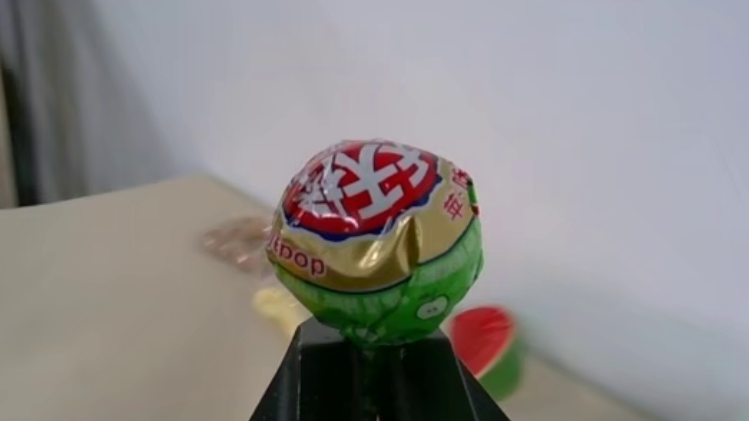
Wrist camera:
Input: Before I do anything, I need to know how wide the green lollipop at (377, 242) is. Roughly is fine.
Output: 0.03 metres
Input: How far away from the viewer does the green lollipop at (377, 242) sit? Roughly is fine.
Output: 0.07 metres
